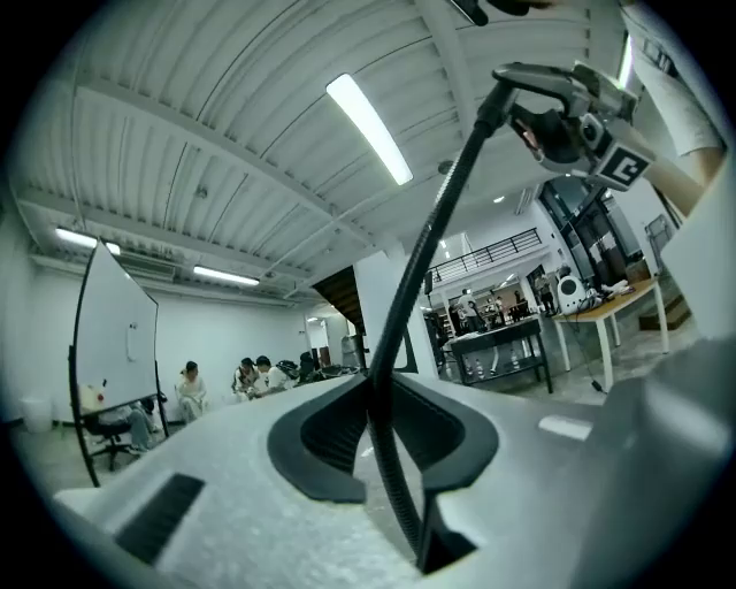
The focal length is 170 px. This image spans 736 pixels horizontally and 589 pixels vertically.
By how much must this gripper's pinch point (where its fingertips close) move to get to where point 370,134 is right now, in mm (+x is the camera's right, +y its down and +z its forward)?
(-28, -1306, 988)

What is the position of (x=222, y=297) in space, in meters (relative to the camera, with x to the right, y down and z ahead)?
(-3.207, 0.119, 3.018)

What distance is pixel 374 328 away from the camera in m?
3.129

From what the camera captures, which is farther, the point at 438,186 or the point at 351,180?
the point at 438,186

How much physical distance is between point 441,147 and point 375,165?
0.800 meters

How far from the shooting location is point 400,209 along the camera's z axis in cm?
257.3

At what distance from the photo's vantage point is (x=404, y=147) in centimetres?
155.9

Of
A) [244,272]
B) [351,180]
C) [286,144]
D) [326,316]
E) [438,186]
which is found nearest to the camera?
[286,144]

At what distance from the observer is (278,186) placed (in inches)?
58.56

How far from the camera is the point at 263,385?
2.288 meters

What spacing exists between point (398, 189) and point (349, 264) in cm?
170.5

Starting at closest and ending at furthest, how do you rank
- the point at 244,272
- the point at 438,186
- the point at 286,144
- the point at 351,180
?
the point at 286,144
the point at 351,180
the point at 438,186
the point at 244,272

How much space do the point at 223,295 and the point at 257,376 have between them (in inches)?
75.47

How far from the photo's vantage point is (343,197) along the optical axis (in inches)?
82.43

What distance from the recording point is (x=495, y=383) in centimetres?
191.6

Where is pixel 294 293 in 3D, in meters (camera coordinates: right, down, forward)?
(-2.102, 0.057, 4.426)

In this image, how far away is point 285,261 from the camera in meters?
3.197

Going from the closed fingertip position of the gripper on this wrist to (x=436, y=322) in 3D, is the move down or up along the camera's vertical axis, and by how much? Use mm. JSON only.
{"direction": "down", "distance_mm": 721}

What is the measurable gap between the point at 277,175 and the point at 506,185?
3.078 metres

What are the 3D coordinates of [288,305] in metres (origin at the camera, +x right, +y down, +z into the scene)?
(-2.327, 0.373, 4.456)

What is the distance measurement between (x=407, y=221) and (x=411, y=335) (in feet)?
6.028

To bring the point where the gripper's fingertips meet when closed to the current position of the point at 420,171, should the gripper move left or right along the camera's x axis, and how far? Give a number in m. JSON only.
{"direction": "right", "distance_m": 0.584}

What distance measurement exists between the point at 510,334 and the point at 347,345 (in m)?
3.440

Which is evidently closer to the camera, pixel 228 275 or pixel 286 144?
pixel 286 144

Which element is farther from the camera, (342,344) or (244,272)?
(342,344)

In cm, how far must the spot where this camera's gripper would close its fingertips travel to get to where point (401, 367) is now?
310.0

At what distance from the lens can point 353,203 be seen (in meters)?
2.231
